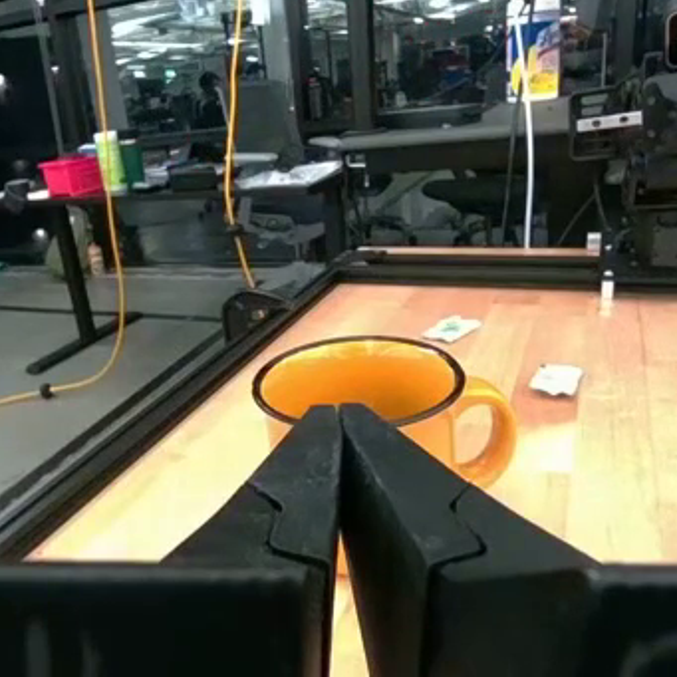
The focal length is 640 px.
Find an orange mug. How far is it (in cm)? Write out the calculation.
Position in the image: (396, 376)
Edge pixels: (257, 374), (515, 427)
Size in the image = sqrt((515 - 257)^2 + (427 - 374)^2) = 263 px
Real size: about 15.0 cm
Distance = focal length * real size / size in the image = 640 * 15.0 / 263 = 36.5 cm
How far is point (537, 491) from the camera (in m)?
0.391
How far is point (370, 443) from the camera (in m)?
0.089
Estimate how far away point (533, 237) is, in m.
1.087
